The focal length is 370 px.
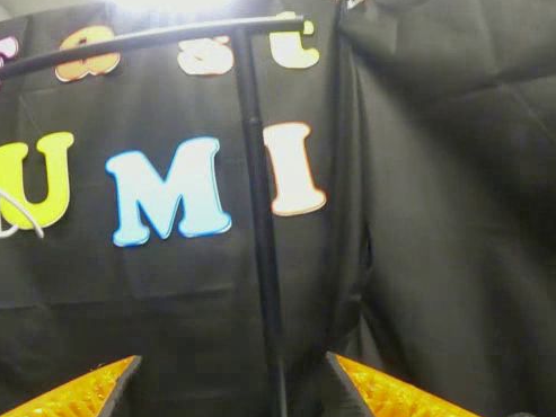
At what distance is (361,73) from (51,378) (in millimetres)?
1435

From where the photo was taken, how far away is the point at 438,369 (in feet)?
2.457

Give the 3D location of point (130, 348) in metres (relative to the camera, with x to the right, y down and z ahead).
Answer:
(-0.407, 0.454, 0.894)

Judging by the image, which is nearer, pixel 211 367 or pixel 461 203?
pixel 461 203

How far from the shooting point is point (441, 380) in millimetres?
733

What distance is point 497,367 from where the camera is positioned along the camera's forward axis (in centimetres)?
62.8

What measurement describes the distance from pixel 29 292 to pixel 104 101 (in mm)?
698

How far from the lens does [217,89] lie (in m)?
1.050

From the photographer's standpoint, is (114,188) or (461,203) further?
(114,188)

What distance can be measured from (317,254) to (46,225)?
2.631 ft

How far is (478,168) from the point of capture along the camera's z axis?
2.329ft

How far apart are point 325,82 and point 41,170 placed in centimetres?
94.2

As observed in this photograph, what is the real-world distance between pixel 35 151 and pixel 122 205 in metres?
0.362

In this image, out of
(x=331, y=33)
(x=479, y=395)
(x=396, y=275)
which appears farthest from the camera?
(x=331, y=33)

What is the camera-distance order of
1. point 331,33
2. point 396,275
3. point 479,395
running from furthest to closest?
point 331,33 → point 396,275 → point 479,395

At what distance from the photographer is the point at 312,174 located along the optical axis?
1045 mm

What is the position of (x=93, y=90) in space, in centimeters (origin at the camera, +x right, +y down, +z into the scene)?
(-57.0, -42.6, 97.7)

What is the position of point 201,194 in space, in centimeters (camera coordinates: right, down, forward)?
(-21.4, -4.5, 100.0)

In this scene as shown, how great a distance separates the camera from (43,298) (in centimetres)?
86.0

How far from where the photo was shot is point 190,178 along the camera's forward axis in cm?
100.1

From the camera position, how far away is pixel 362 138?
40.97 inches

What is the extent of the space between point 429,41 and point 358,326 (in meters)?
0.945

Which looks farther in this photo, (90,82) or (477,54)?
(90,82)
